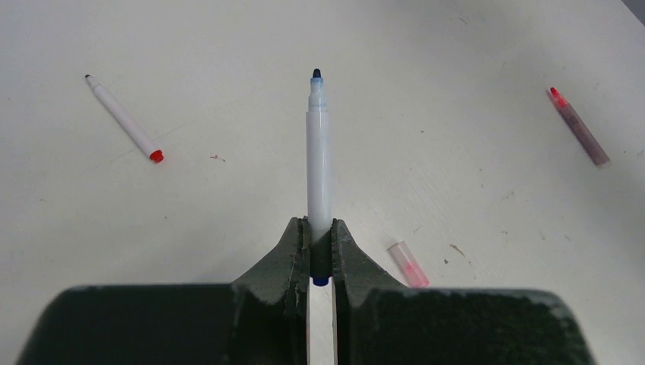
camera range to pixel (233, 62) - 279 mm
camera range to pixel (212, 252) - 231 mm
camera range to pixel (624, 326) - 301 mm
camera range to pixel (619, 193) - 351 mm
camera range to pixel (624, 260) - 325 mm
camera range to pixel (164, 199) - 233 mm
